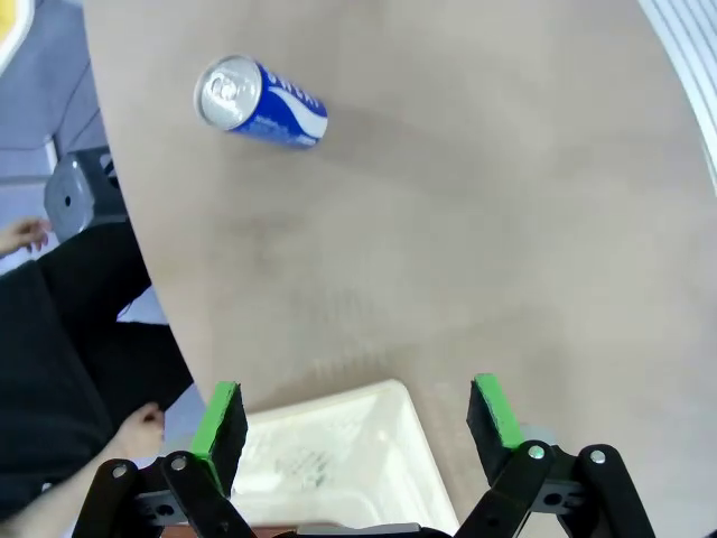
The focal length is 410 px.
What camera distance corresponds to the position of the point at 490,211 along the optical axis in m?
0.331

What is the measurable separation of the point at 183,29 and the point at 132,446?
2.104 ft

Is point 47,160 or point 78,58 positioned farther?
point 47,160

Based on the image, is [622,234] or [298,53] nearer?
[622,234]

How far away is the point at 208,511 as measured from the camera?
75 mm

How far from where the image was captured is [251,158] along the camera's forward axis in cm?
37.7

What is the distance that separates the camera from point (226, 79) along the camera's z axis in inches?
9.26

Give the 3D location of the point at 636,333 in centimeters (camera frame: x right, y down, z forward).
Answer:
(26.1, 5.3, 31.3)

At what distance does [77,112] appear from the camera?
146.1 centimetres

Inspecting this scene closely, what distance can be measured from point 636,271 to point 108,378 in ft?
2.533

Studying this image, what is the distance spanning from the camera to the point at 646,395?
0.318 m

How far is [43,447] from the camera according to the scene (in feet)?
1.469

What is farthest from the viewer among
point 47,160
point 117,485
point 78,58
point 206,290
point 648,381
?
point 47,160

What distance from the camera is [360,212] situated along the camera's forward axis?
36.0 centimetres

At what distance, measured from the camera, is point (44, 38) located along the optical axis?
4.776 feet

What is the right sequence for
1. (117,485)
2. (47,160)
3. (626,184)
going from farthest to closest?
(47,160), (626,184), (117,485)

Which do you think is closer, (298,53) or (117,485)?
(117,485)

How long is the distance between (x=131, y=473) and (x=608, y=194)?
0.371m

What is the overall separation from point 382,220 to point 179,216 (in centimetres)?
22.2

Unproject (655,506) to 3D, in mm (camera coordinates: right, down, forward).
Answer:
(357, 274, 330)

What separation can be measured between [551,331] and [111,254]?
763 mm

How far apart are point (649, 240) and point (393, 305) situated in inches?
9.69

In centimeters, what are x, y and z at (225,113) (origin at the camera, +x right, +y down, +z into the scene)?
(-8.5, -10.5, 24.1)
